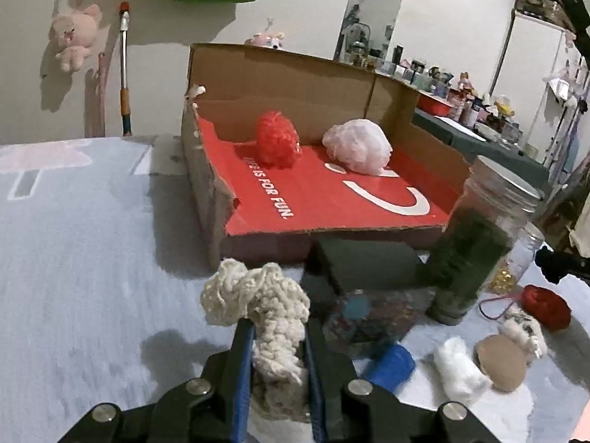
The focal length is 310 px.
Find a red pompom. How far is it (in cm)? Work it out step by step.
Location: (277, 139)
Opposite edges: (255, 140), (299, 140)
Span in the image = 299 − 255 = 44 px
Physical span ≈ 5.2 cm
Depth = focal length × physical span ÷ span in the image = 310 × 5.2 ÷ 44 = 36.6 cm
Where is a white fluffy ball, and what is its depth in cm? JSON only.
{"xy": [359, 147], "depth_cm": 39.3}
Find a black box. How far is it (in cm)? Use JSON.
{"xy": [359, 262], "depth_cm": 15.8}
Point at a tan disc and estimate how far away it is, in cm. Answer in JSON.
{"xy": [502, 362], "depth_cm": 18.6}
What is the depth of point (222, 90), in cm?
36.8
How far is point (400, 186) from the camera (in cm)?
42.3
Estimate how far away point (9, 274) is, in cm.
16.6
